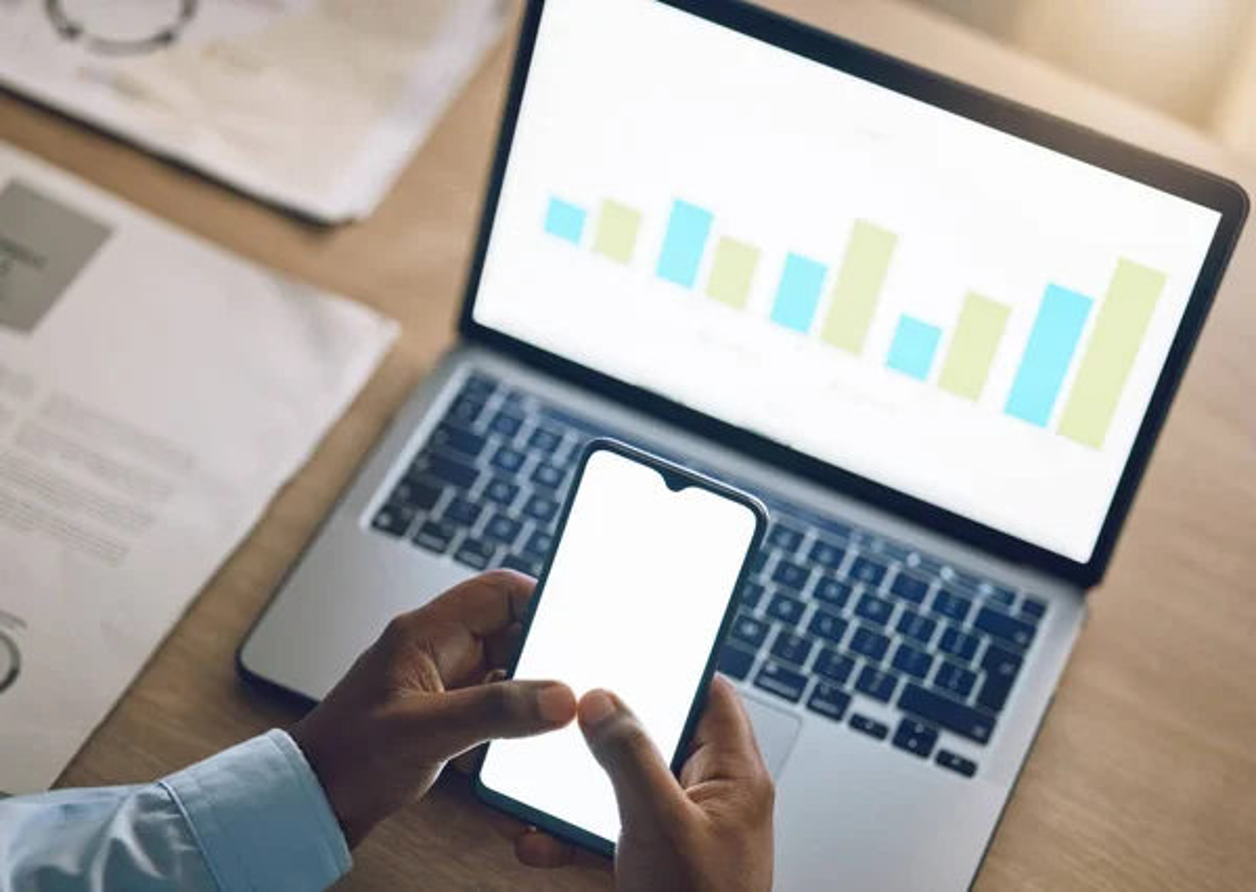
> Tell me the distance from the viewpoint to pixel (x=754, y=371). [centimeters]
101.6
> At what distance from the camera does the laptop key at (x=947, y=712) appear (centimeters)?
97.4
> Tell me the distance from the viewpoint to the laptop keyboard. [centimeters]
99.7
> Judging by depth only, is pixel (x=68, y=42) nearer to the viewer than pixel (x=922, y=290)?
No.
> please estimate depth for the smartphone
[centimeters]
91.0
